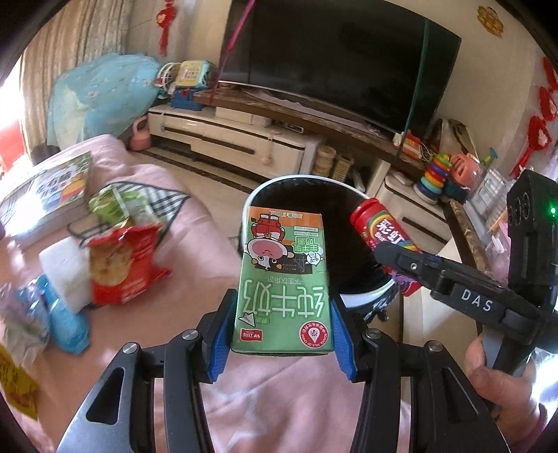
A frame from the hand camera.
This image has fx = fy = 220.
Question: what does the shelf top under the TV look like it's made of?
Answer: It looks like wood, with a brown finish.

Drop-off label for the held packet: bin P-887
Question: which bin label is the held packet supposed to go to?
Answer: It should go to bin P-887.

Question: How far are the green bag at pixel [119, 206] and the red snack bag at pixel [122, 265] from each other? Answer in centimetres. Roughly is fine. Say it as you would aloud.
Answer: Nine centimetres.

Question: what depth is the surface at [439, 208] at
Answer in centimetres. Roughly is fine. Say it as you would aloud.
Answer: Eighty centimetres.

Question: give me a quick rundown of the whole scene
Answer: A gripper is holding a green and orange packet in a bedroom, in front of a black bin with a white rim. A pink-covered bed on the left has various small packets on it. Behind are a TV, a wooden-topped cabinet with drawers, and red hanging decorations.

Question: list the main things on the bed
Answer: Assorted small packets, a box, a checked cloth

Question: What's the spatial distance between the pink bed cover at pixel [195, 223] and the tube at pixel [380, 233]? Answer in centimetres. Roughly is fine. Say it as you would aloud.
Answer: Nineteen centimetres.

